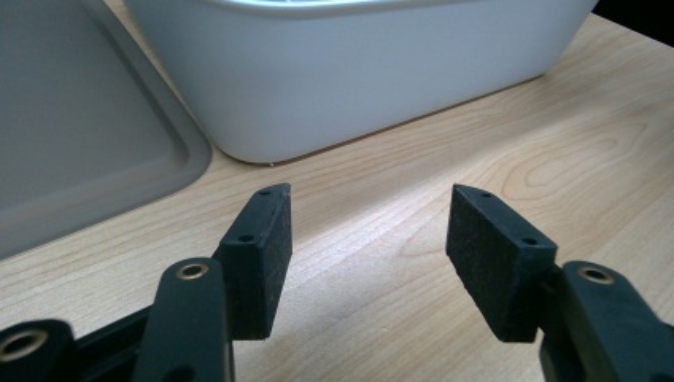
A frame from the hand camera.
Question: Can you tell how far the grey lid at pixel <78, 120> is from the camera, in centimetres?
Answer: 17.5 centimetres

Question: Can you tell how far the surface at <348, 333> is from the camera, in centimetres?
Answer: 12.4 centimetres

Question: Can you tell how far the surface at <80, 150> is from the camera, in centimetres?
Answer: 16.2 centimetres

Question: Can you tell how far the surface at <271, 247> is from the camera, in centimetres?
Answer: 7.6 centimetres

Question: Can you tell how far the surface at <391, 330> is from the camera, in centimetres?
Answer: 12.7 centimetres

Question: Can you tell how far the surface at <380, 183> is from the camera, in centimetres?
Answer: 17.8 centimetres

